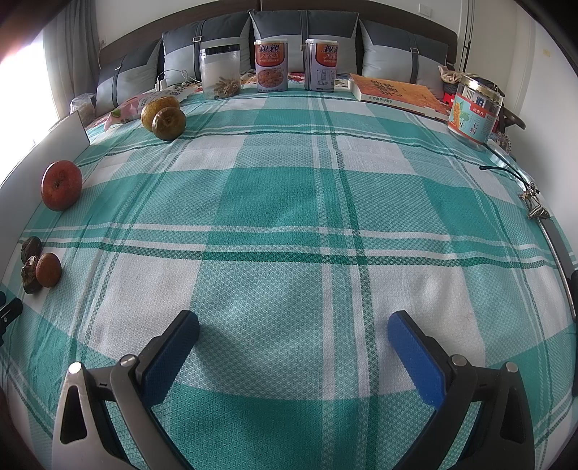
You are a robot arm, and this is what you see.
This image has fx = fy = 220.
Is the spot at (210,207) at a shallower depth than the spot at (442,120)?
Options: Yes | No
Yes
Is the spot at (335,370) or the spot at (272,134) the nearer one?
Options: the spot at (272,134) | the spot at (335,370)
the spot at (335,370)
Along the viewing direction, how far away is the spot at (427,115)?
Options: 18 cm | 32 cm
32 cm
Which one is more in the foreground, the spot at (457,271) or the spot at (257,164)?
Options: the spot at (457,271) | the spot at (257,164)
the spot at (457,271)
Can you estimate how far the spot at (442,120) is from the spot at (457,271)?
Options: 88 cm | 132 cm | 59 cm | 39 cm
39 cm
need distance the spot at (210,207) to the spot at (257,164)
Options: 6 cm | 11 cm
6 cm
